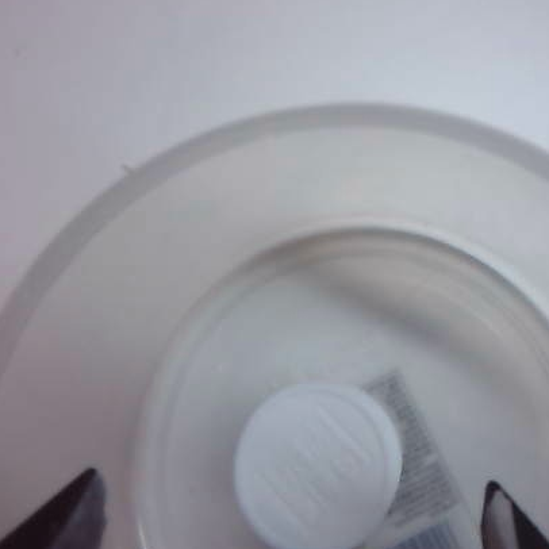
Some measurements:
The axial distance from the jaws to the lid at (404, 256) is 4.1 inches.
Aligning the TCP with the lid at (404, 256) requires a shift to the right.
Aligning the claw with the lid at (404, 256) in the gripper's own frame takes 1.0 inches to the right and 1.0 inches down.
